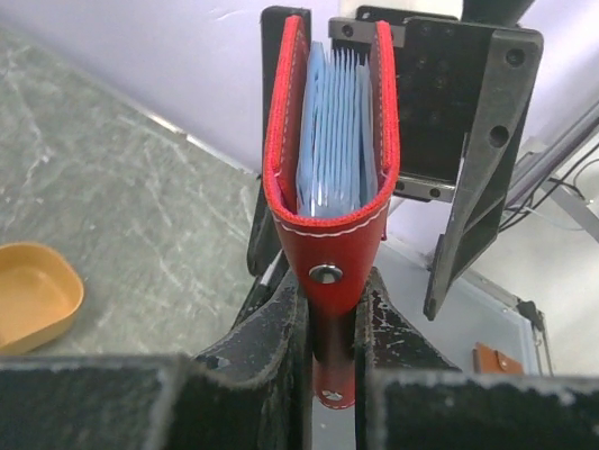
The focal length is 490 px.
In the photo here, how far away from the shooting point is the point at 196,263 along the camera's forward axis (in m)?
0.677

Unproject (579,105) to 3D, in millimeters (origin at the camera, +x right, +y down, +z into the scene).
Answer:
(453, -194, 728)

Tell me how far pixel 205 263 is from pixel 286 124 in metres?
0.594

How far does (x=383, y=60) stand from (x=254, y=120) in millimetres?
766

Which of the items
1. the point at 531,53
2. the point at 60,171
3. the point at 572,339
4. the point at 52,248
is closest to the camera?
the point at 531,53

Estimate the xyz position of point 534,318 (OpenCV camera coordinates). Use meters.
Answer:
(0.498, 0.200, 0.976)

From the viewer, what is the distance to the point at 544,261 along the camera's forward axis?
1076 millimetres

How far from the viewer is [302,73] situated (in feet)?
0.410

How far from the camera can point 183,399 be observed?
0.034 meters

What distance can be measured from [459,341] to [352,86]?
30.76 inches

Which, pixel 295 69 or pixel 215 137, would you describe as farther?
pixel 215 137

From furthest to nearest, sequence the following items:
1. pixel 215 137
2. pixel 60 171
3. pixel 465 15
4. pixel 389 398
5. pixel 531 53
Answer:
pixel 215 137 → pixel 60 171 → pixel 465 15 → pixel 531 53 → pixel 389 398

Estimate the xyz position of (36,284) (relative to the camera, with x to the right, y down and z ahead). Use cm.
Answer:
(-27.7, 6.2, 55.6)

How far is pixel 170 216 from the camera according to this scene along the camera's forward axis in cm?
71.2

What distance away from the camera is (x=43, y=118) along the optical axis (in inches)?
28.62

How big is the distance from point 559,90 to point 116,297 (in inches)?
27.81

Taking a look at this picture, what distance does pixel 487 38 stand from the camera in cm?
20.1

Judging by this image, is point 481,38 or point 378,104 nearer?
point 378,104

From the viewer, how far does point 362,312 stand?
104 mm

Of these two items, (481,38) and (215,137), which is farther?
(215,137)

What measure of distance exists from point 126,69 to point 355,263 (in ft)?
2.850

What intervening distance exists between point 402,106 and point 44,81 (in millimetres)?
714

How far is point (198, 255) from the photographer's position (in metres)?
0.686
